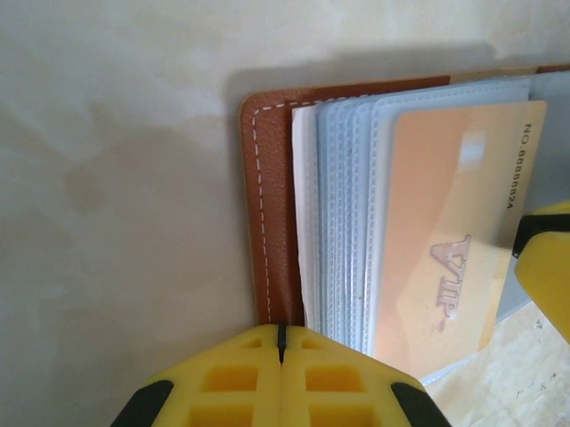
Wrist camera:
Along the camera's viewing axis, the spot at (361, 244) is 8.2 centimetres out.
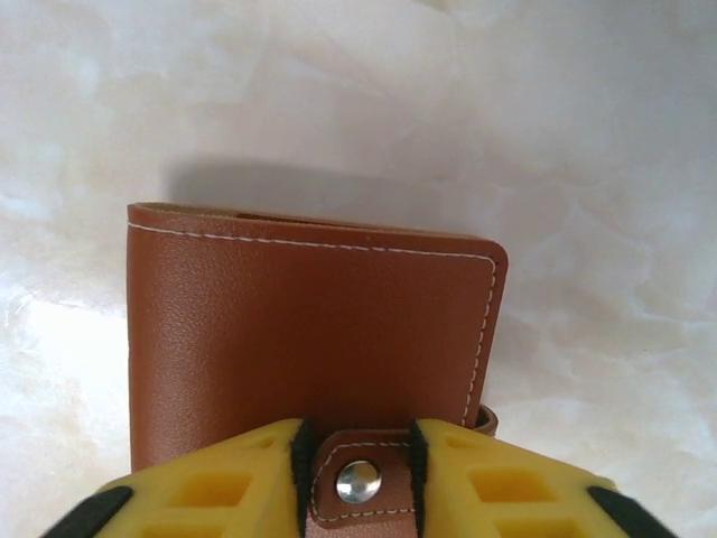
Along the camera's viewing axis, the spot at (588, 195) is 10.2 centimetres out.
